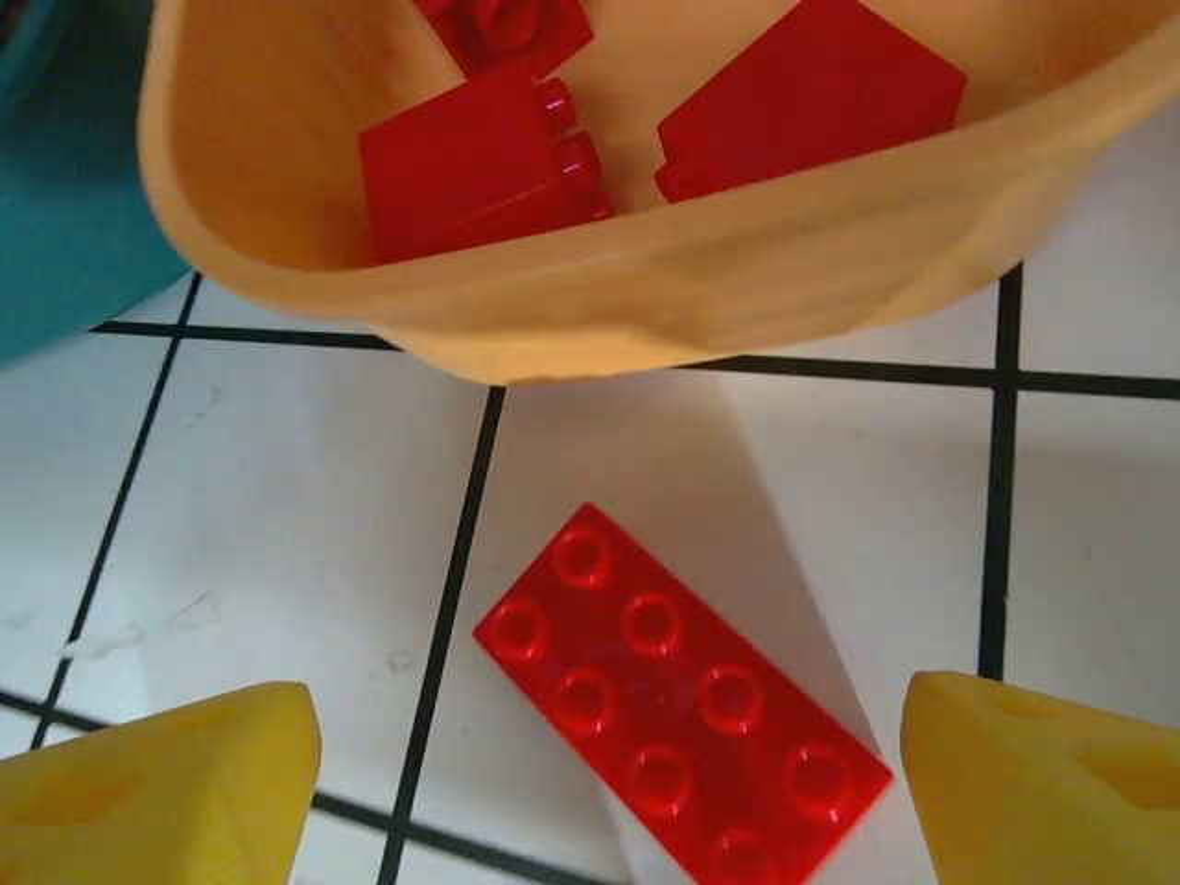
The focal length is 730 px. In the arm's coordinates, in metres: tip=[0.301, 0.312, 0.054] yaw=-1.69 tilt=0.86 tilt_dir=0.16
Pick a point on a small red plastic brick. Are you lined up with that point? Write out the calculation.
Small red plastic brick: pixel (747, 782)
Going straight down, the gripper lands at: (646, 718)
Offset right in the image ≈ 0.015 m
Offset up in the image ≈ -0.009 m
Image right, in the arm's axes = (cos(yaw), sin(yaw)) = (cos(-1.69), sin(-1.69)) = (-0.119, -0.993)
Image up, in the arm's axes = (-sin(yaw), cos(yaw)) = (0.993, -0.119)
Move = offset right × image right + offset up × image up = 0.015 × (-0.119, -0.993) + (-0.009) × (0.993, -0.119) = (-0.011, -0.014) m
Goal = tip + move = (0.301, 0.312) + (-0.011, -0.014) = (0.290, 0.298) m
Distance to move = √((-0.011)² + (-0.014)²) = 0.018 m
Lined up (within 0.02 m)? 0.018 < 0.02, so yes
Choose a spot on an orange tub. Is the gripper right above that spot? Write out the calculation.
Orange tub: pixel (264, 91)
Going straight down, the gripper lands at: (646, 718)
Offset right in the image ≈ -0.067 m
Offset up in the image ≈ 0.119 m
Image right, in the arm's axes = (cos(yaw), sin(yaw)) = (cos(-1.69), sin(-1.69)) = (-0.119, -0.993)
Image up, in the arm's axes = (-sin(yaw), cos(yaw)) = (0.993, -0.119)
Move = offset right × image right + offset up × image up = -0.067 × (-0.119, -0.993) + 0.119 × (0.993, -0.119) = (0.126, 0.052) m
Goal = tip + move = (0.301, 0.312) + (0.126, 0.052) = (0.427, 0.364) m
Distance to move = √(0.126² + 0.052²) = 0.136 m
Lined up (within 0.02 m)? 0.136 ≥ 0.02, so no
